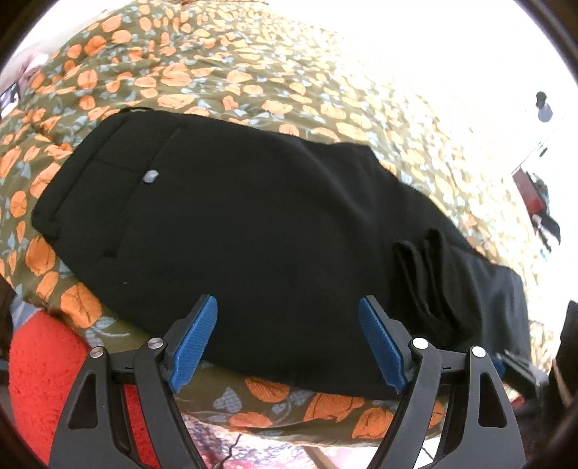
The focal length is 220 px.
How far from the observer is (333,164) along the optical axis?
8.14 inches

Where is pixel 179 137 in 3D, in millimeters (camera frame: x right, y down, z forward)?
(-90, -85, 158)

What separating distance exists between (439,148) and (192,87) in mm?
523

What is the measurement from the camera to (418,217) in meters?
0.215

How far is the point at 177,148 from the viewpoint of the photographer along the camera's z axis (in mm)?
154

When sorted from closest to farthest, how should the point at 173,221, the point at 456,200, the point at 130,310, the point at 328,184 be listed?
1. the point at 130,310
2. the point at 173,221
3. the point at 328,184
4. the point at 456,200

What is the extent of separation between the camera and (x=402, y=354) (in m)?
0.064

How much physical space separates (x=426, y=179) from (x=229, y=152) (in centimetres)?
30.7

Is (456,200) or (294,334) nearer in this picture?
(294,334)

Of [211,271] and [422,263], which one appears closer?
[211,271]

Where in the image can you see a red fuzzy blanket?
(47,379)

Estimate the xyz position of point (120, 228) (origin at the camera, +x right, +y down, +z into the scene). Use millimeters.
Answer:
(-115, -7, 123)

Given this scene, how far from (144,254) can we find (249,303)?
0.078 m

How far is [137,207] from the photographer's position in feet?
0.428

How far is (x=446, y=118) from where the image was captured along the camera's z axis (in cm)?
61.4

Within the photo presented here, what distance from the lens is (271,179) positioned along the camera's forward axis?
17.0 cm

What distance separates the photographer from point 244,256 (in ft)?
0.494

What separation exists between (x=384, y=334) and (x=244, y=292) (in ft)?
0.310
